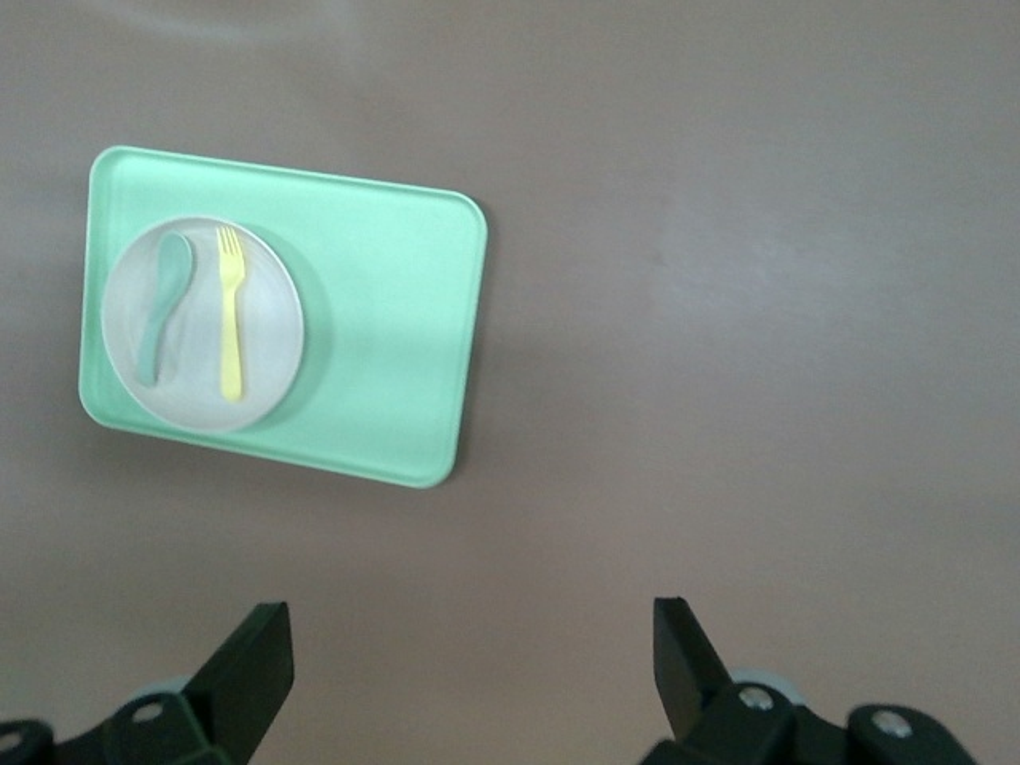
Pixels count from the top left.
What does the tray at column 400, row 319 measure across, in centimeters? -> Around 26.9 centimeters, I'd say.
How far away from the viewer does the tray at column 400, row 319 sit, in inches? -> The depth is 21.9 inches.
